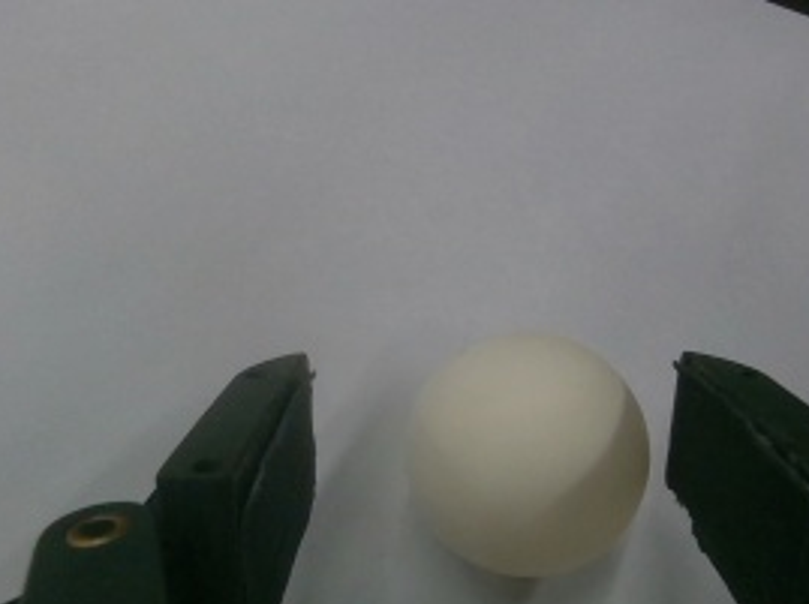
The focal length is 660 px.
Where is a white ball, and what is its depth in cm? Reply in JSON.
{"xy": [527, 455], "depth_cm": 8.1}
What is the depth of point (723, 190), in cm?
19.4
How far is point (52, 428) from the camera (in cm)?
12.3
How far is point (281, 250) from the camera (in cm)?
15.6
